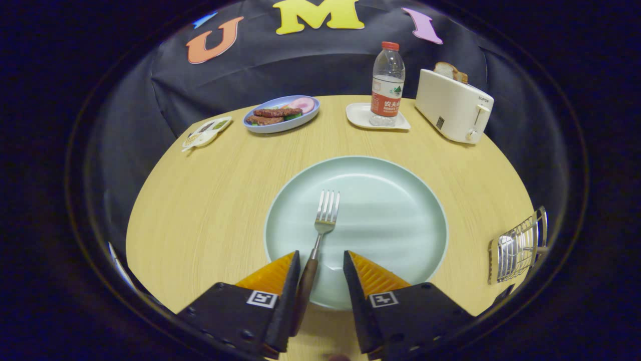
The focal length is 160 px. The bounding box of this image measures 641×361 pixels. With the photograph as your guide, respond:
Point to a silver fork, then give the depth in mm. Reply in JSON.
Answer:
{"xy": [324, 215], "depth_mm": 191}

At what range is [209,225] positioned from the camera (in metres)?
0.195

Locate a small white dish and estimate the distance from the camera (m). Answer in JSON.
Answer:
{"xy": [206, 132], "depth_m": 0.370}

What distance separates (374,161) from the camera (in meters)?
0.222

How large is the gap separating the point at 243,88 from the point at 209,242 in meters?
0.676

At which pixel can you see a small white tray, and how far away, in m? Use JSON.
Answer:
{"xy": [360, 116], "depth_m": 0.366}

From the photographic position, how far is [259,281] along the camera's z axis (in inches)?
3.29

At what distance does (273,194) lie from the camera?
22.9cm

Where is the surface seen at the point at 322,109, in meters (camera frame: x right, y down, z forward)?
(-0.007, -0.242, 0.413)

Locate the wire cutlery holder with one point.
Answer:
[518,245]

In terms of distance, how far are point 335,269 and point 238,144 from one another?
1.155ft

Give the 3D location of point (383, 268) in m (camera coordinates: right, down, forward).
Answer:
(0.046, 0.077, 0.104)

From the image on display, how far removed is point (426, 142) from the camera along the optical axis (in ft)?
0.959

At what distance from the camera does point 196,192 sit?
0.241 meters

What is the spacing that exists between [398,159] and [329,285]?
0.804ft

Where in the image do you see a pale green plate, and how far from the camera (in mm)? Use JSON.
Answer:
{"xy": [390, 215], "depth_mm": 187}

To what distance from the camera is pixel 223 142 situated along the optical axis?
34.6cm

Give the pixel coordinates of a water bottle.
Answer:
(387, 82)

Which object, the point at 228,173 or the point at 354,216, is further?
the point at 228,173

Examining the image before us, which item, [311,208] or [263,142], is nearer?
[311,208]

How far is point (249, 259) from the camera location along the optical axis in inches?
6.46

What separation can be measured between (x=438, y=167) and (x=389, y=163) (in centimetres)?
12.1

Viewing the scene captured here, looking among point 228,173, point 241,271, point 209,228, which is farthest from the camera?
point 228,173
